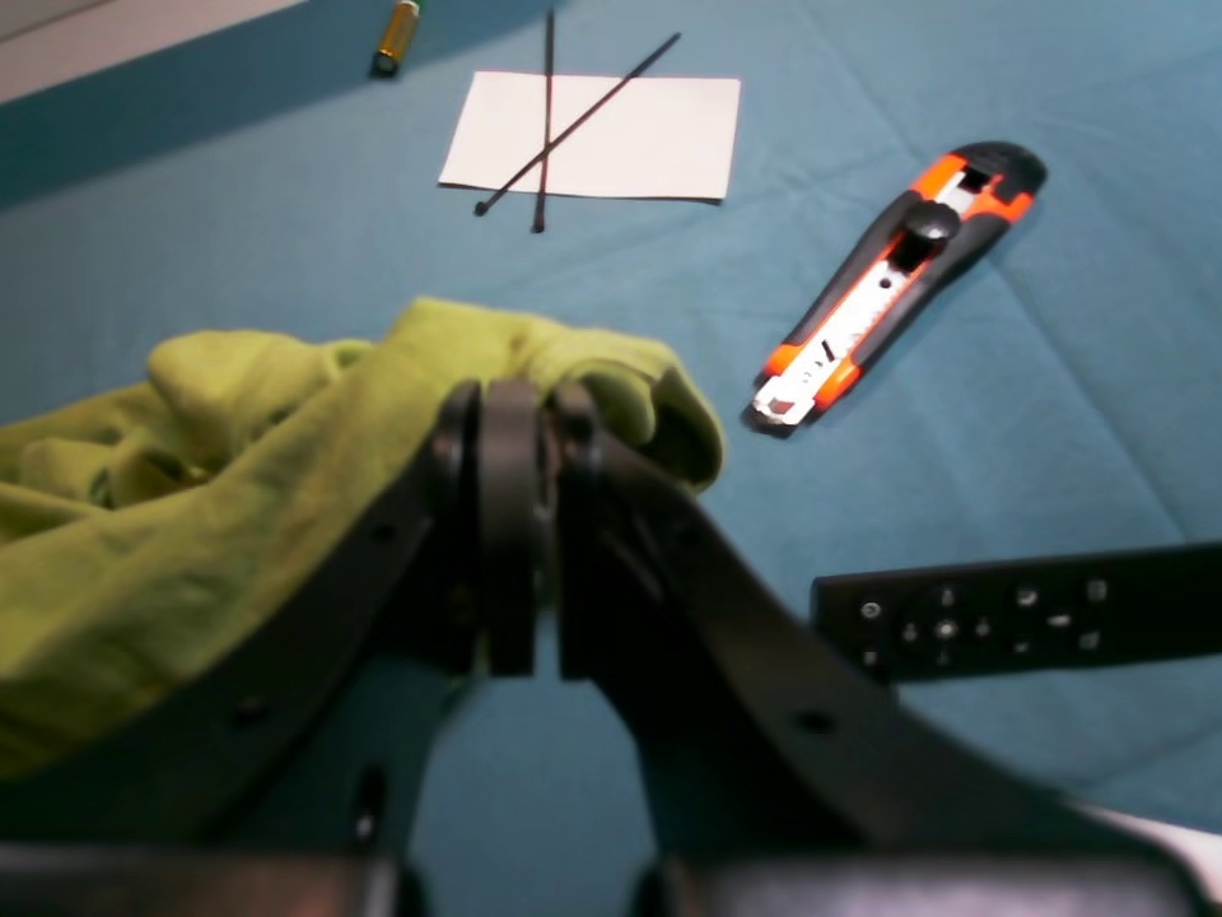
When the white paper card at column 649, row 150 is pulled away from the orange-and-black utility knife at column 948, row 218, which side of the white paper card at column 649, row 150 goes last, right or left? right
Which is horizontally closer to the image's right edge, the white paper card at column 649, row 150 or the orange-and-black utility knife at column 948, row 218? the orange-and-black utility knife
